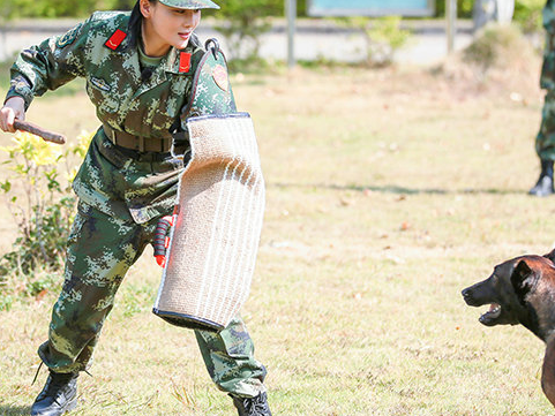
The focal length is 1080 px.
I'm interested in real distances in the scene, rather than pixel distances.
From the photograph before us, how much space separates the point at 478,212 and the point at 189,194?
491 centimetres

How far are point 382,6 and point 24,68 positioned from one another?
1089cm

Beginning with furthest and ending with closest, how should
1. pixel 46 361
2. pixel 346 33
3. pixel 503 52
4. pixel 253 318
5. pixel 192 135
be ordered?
pixel 346 33
pixel 503 52
pixel 253 318
pixel 46 361
pixel 192 135

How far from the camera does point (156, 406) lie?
4.74 m

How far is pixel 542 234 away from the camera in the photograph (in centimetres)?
755

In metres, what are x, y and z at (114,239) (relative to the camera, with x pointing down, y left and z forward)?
(0.12, 0.62, 4.15)

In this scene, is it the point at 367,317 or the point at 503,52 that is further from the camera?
the point at 503,52

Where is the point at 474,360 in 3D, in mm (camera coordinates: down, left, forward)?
(742, -961, 5227)

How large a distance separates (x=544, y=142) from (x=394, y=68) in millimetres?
6564

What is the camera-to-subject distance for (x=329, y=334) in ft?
18.5

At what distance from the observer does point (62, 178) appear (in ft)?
30.5

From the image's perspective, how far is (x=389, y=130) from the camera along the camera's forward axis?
38.1ft

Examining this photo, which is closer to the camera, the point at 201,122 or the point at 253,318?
the point at 201,122

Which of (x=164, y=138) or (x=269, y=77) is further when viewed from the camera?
(x=269, y=77)

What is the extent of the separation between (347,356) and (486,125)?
6907 mm

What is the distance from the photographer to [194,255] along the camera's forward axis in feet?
12.1

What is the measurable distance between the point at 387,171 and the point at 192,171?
252 inches

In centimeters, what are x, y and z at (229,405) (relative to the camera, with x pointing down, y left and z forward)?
(87, 21, 475)

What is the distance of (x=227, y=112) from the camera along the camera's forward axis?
153 inches

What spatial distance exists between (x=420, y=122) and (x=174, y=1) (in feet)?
27.5

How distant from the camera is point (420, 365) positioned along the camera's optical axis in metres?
5.18

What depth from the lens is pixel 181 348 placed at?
5491 mm

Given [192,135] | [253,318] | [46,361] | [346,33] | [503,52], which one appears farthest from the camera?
[346,33]
